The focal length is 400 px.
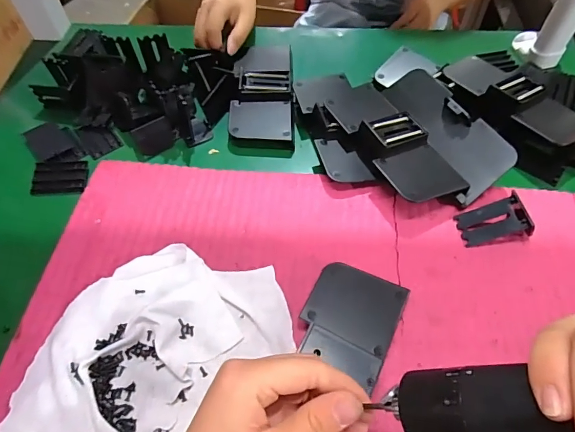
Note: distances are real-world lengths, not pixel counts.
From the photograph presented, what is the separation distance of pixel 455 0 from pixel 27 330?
0.823 m

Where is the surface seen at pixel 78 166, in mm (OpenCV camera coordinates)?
(-219, -52, 423)

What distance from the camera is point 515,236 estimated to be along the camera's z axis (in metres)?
0.375

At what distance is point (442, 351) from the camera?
320mm

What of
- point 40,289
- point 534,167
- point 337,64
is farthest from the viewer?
point 337,64

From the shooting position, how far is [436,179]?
0.382 meters

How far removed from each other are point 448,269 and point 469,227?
50 millimetres

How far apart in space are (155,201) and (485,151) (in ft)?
1.081

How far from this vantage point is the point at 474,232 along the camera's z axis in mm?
375

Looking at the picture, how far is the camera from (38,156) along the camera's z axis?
17.32 inches

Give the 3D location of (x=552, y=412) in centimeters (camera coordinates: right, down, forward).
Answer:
(9.2, 6.8, 14.0)

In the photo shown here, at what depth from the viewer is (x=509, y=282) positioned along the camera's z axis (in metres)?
0.352

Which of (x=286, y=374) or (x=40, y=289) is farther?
(x=40, y=289)

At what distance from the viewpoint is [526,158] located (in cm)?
43.0

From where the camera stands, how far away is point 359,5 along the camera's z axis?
0.747 meters

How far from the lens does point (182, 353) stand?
31.5 cm

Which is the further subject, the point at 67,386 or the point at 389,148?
the point at 389,148

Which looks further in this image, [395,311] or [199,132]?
[199,132]

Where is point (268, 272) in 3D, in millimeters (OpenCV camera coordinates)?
(-17, 50, 358)

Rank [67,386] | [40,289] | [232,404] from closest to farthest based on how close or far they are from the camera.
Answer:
[232,404] → [67,386] → [40,289]

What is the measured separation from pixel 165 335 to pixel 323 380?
150mm

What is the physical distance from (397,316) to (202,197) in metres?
0.214

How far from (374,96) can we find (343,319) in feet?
0.851
